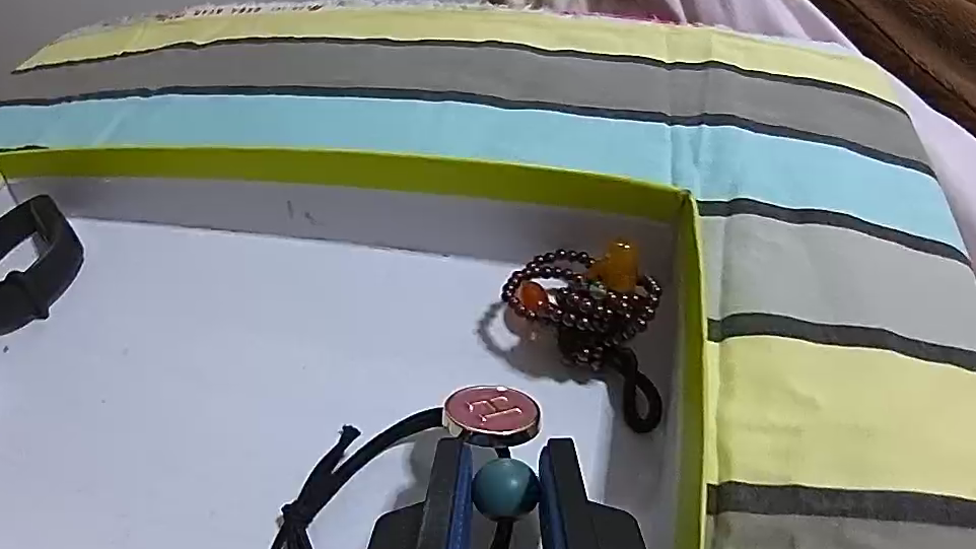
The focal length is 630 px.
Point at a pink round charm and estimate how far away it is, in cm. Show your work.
Pixel: (491, 413)
Opposite edges: (446, 401), (539, 430)
Span in pixels = √((539 - 446)² + (430 - 401)²) = 97 px
Physical span ≈ 2.0 cm
Depth = focal length · physical span / span in pixels = 630 · 2.0 / 97 = 13.0 cm
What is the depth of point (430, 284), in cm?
17.9
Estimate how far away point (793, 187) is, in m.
0.202
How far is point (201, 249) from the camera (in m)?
0.194
